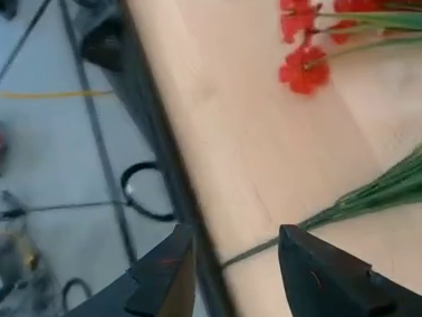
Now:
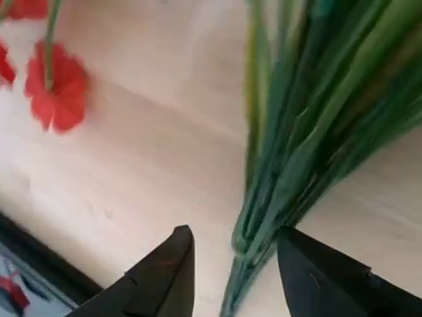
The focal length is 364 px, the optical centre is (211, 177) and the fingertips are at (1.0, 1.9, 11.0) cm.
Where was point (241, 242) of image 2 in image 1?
[352, 198]
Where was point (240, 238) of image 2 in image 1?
[353, 196]
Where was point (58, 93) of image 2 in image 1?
[307, 74]
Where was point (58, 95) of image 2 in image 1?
[305, 74]
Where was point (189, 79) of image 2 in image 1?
[382, 120]
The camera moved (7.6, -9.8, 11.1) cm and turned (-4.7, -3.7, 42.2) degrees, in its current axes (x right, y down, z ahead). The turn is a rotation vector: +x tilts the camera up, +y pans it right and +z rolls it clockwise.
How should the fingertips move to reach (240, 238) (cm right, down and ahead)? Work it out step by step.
Match in image 1: (353, 196)
Lens distortion: small
Without the rotation = (353, 196) rotated by (4.7, 3.7, -42.2) degrees = (345, 56)
Shift in y = 56 − 238 = -182 px
Pixels from centre = 56 − 177 = -121 px
Depth = (focal length × move down − pixels from centre × move ahead) ÷ shift = (364 × (-9.8) − (-121) × 11.1) ÷ (-182) = (-3567.2 − (-1343.1)) ÷ (-182) = -2224.1 ÷ (-182) = 12.2 cm
Right of the camera = (x − centre x) × depth ÷ focal length = (240 − 211) × 12.2 ÷ 364 = 1.0 cm
Down from the camera = (y − centre y) × depth ÷ focal length = (238 − 177) × 12.2 ÷ 364 = 2.0 cm
Offset = (right, down, depth) − fingertips = (1.0, 2.0, 12.2) − (1.0, 1.9, 11.0) = (0.0, 0.1, 1.2) cm
Between the fingers? maybe
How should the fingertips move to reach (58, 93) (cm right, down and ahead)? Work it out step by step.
Match in image 1: (307, 74)
Lens distortion: small
Without the rotation = (307, 74) rotated by (4.7, 3.7, -42.2) degrees = (224, -6)
Shift in x = 224 − 58 = 166 px
Pixels from centre = 224 − 211 = 13 px
Depth = (focal length × move right − pixels from centre × move ahead) ÷ shift = (364 × 7.6 − 13 × 11.1) ÷ 166 = (2766.4 − 144.3) ÷ 166 = 2622.1 ÷ 166 = 15.8 cm
Right of the camera = (x − centre x) × depth ÷ focal length = (58 − 211) × 15.8 ÷ 364 = -6.6 cm
Down from the camera = (y − centre y) × depth ÷ focal length = (93 − 177) × 15.8 ÷ 364 = -3.6 cm
Offset = (right, down, depth) − fingertips = (-6.6, -3.6, 15.8) − (1.0, 1.9, 11.0) = (-7.6, -5.5, 4.8) cm
Between the fingers? no
